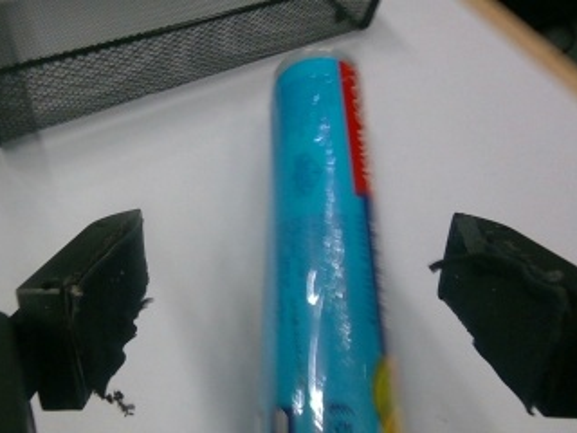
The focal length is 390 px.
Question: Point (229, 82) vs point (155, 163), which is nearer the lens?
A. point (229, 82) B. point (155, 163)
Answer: B

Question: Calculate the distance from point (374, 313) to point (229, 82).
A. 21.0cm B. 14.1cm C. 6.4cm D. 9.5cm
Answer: A

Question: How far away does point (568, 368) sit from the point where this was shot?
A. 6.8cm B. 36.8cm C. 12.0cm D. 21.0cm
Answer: A

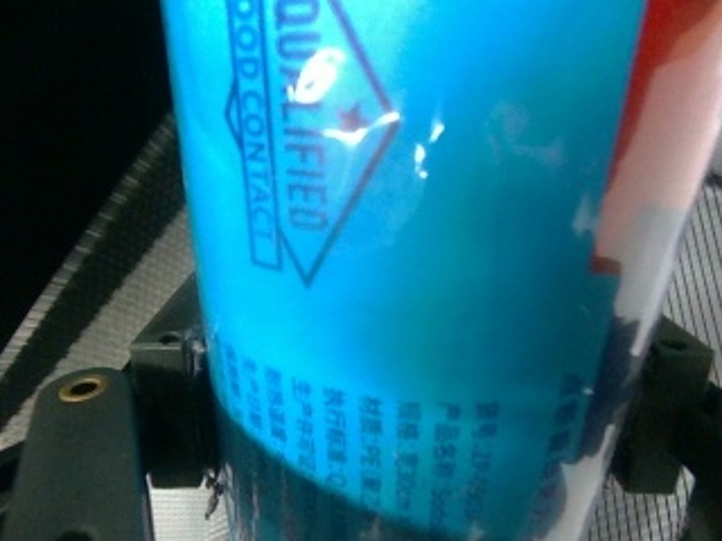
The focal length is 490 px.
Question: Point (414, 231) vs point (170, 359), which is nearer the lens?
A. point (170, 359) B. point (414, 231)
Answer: B

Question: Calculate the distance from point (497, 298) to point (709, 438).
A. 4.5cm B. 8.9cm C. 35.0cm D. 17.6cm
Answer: A

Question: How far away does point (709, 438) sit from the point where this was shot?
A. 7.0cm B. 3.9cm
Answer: A

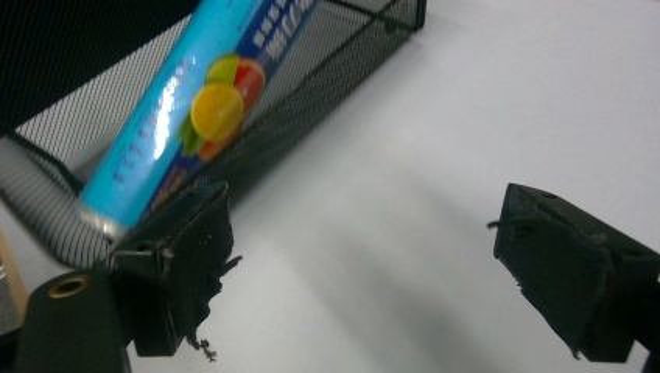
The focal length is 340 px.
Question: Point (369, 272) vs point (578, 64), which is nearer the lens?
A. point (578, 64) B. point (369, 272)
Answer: B

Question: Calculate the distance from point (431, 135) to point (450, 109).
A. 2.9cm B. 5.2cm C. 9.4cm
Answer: A

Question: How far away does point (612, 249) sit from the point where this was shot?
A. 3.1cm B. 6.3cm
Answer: B

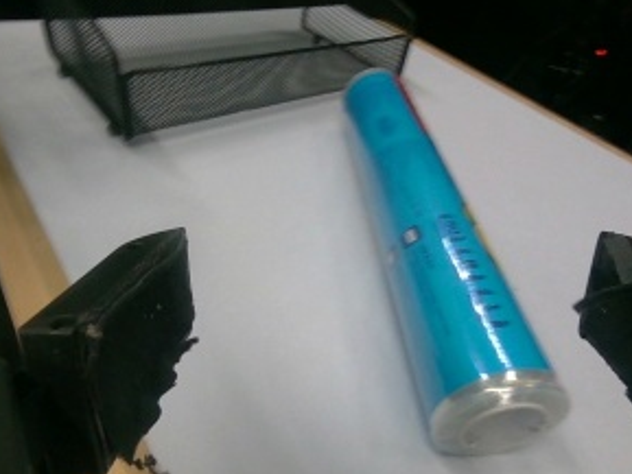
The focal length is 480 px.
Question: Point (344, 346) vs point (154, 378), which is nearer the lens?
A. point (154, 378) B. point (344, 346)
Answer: A

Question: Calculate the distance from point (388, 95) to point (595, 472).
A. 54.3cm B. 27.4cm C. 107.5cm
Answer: B

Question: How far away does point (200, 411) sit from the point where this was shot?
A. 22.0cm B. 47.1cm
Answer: A

